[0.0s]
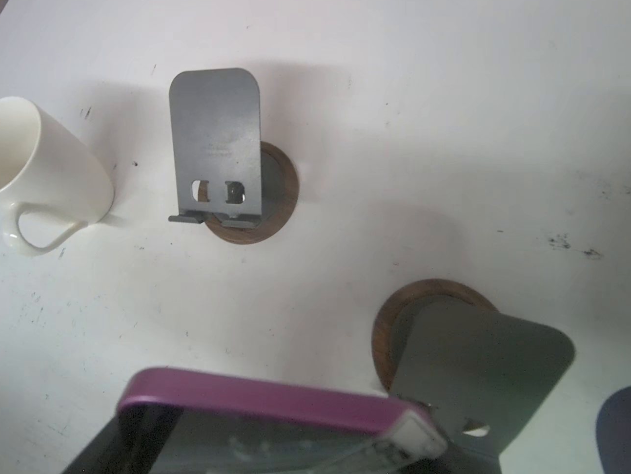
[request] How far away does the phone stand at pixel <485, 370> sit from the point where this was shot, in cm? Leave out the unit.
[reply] 17.5
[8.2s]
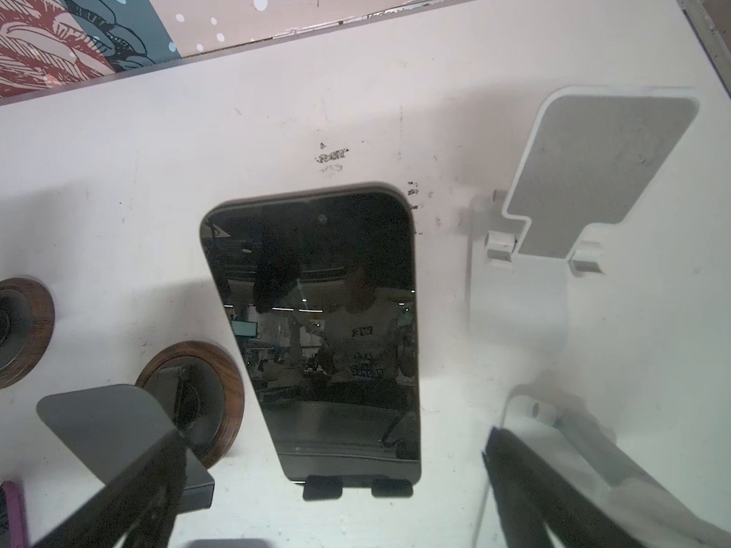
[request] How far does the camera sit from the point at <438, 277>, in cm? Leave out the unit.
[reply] 25.3
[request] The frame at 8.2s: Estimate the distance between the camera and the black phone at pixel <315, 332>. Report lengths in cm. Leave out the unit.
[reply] 11.5
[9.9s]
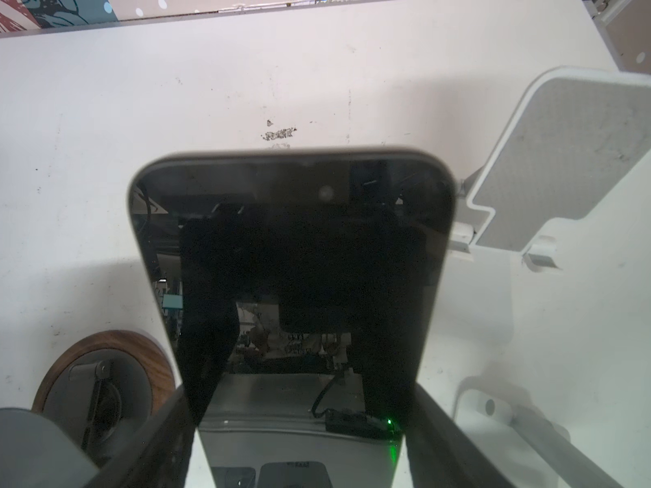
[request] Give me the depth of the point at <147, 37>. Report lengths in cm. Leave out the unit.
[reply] 26.3
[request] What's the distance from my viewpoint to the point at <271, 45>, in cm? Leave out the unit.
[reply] 27.1
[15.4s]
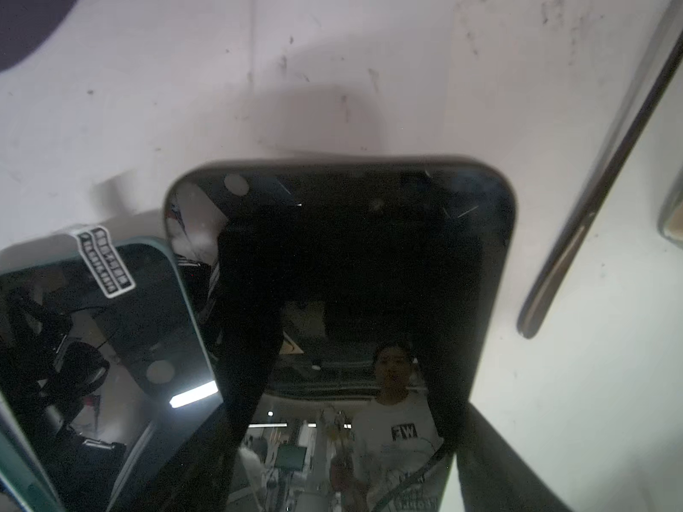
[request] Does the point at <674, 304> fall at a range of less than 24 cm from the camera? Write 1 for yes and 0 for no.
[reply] 1
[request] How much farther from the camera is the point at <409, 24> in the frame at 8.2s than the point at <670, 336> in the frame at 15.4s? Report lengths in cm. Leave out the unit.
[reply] 18.2
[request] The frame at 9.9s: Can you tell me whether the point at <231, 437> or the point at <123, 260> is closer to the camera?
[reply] point at <231, 437>
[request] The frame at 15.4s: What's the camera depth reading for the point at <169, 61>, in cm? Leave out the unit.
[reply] 9.6
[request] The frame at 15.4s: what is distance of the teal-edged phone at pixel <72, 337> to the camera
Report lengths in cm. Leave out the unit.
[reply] 10.4
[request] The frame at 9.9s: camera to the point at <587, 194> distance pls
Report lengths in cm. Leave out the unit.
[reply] 15.3
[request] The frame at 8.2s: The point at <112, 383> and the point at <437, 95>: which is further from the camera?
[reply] point at <437, 95>
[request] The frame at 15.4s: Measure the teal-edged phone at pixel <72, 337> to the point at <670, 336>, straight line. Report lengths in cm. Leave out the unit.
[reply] 25.9
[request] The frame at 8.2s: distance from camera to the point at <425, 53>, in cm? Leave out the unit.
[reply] 30.9
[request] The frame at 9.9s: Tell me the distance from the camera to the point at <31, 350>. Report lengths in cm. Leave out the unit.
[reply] 18.1
